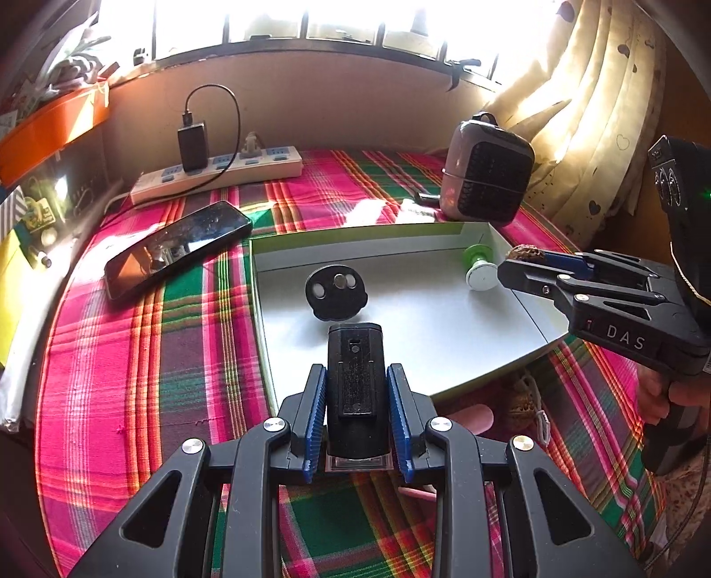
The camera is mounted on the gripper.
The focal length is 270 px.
the point at (320, 171) or the point at (485, 420) farther away = point at (320, 171)
distance from camera to the point at (370, 148) (cm) = 49.0
the point at (536, 303) vs the point at (396, 140) nearer = point at (536, 303)
depth reading for the point at (145, 163) (cm) = 36.1
viewer distance to the point at (488, 285) (cm) = 23.4
the point at (488, 285) ↔ the point at (536, 303) distance (cm) = 5.4
